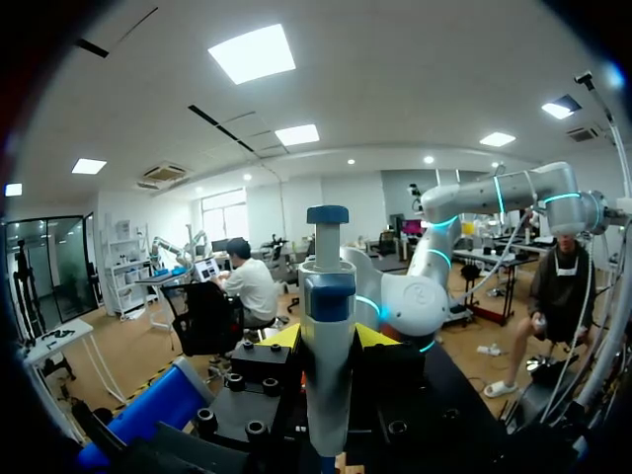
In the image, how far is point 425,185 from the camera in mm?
5138

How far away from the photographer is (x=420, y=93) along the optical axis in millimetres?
1760

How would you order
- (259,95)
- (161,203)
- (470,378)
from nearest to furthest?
(470,378)
(259,95)
(161,203)

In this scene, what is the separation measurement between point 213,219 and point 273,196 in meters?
1.929

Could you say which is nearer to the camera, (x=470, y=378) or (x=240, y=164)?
(x=470, y=378)

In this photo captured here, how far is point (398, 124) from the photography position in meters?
2.684

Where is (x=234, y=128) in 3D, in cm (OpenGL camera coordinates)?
(-121.9, 157.8, -228.6)

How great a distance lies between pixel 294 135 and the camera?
2804 millimetres

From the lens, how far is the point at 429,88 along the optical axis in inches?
63.85

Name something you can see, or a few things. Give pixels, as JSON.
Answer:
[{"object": "pipette", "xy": [328, 296]}]

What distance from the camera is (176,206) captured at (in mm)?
4678

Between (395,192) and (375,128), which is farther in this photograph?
(395,192)

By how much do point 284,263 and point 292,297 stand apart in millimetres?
632

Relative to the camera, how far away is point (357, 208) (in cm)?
521.6

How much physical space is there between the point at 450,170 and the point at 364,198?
110.50 inches

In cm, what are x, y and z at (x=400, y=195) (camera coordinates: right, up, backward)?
(196.7, 137.1, -518.2)

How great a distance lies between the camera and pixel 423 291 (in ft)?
0.884

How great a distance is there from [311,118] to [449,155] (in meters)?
3.196
